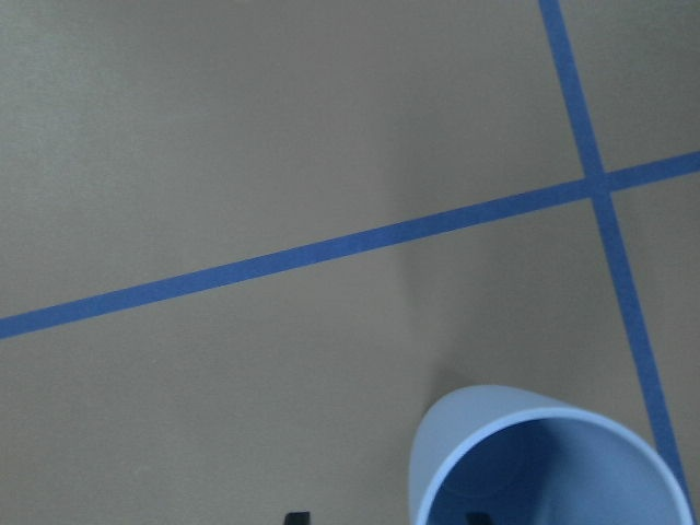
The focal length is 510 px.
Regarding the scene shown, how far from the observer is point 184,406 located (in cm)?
25.6

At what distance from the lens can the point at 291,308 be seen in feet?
0.84

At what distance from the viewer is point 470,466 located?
0.814 ft

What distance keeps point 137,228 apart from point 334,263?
102 millimetres

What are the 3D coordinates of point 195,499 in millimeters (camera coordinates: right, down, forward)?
(-77, 117, 253)

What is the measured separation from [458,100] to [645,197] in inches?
4.19

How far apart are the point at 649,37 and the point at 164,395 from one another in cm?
30.7

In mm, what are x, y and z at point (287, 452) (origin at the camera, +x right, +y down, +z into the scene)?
(-32, 93, 254)

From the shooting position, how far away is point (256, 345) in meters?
0.26

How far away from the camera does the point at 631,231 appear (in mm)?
256

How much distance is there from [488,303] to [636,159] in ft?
0.34

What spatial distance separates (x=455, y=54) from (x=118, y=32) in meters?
0.18

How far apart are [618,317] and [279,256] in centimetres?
17.3

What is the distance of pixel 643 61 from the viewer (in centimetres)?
25.9

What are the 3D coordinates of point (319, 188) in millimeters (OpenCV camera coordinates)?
(-16, -39, 259)

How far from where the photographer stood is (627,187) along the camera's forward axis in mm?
257

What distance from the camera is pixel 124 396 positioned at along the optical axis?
0.26 metres

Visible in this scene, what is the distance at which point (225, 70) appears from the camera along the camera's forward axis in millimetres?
263
